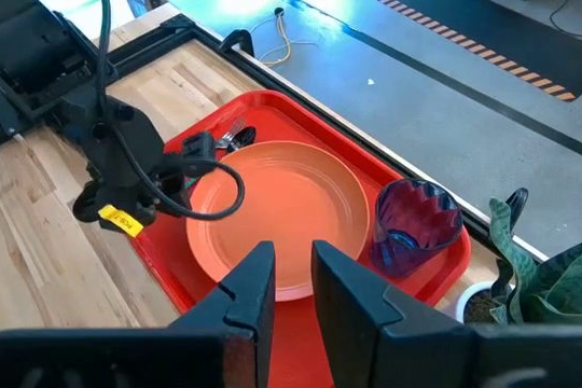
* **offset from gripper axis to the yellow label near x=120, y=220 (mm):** left: 149, down: 86
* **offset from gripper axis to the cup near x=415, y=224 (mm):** right: 178, down: 129
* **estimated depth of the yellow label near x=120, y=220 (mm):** 339
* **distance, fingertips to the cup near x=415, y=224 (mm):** 367
